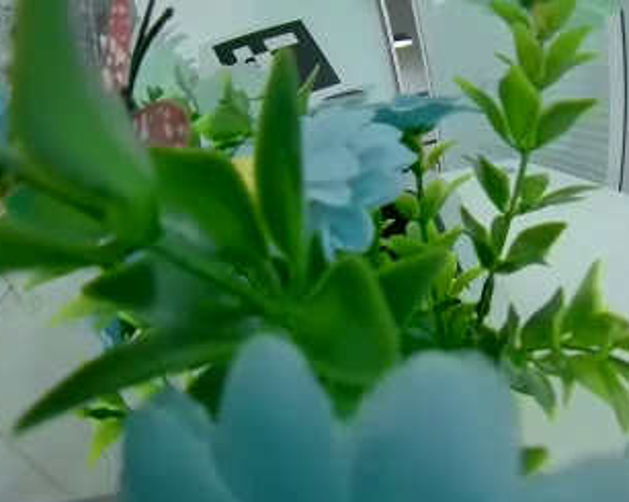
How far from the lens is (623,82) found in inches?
13.12

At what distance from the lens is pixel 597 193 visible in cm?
34.3

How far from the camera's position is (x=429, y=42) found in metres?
1.22

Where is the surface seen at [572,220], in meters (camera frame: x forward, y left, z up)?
(0.292, -0.298, 0.052)

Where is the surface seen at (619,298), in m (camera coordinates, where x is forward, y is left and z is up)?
(0.163, -0.230, -0.024)

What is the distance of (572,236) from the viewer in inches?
10.29

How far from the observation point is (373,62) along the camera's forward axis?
2154mm

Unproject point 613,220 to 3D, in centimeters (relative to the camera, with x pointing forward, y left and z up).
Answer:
(26.3, -34.1, 5.7)

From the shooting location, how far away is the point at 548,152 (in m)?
0.62

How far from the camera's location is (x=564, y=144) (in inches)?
21.79

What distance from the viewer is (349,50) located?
214.7 cm

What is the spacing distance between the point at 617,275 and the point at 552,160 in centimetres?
58.0

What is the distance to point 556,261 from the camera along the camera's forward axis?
0.763 ft
